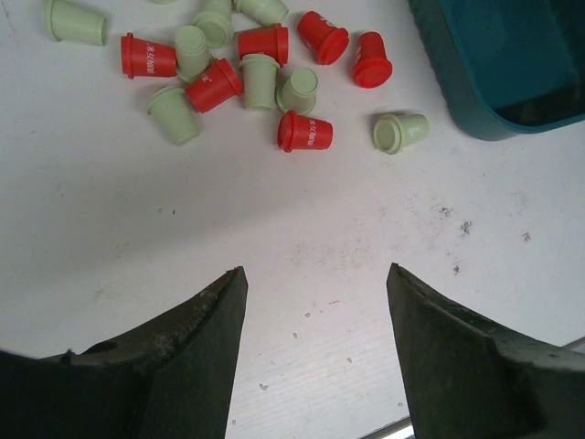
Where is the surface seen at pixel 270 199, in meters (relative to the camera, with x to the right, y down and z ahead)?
(-0.021, -0.019, 0.323)

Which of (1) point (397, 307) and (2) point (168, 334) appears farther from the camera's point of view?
(1) point (397, 307)

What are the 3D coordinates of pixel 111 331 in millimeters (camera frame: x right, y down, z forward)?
(-149, 91, 293)

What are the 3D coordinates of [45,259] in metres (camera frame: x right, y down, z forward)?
(-0.204, 0.032, 0.292)

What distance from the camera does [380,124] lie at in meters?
0.325

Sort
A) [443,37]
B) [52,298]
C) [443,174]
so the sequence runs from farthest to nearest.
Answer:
[443,174], [443,37], [52,298]

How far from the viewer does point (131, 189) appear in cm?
30.7

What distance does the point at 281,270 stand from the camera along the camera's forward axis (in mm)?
317

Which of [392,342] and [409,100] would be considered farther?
[409,100]

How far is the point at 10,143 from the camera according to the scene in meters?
0.299

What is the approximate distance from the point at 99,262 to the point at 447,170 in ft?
1.079

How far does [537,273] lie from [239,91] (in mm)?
334

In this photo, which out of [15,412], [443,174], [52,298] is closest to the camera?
[15,412]

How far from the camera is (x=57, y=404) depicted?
1.63 inches

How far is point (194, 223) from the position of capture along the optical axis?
0.311 meters

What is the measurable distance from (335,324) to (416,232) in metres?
0.115

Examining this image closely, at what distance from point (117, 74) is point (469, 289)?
14.97 inches

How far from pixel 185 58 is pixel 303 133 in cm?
11.6

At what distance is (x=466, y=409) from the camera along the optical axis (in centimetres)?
7.4

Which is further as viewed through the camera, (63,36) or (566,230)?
(566,230)

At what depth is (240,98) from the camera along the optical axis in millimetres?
329

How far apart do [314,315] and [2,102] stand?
0.324 metres

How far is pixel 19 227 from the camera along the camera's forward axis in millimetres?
292
